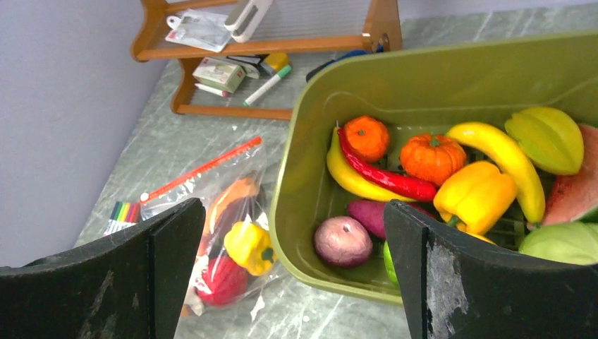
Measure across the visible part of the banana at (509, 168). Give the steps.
True size: about 13.1 cm
Edge pixels: (466, 123), (544, 205)
Size in pixels = sqrt((544 - 466)^2 + (205 - 123)^2) = 113 px
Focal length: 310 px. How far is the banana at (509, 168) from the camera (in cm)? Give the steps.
Distance = focal length * true size / size in pixels = 310 * 13.1 / 113 = 35.9 cm
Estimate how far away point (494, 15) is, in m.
0.526
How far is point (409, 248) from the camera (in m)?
0.113
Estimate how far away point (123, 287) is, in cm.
8.4
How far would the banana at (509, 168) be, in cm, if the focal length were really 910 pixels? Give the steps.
Distance = focal length * true size / size in pixels = 910 * 13.1 / 113 = 105.5 cm
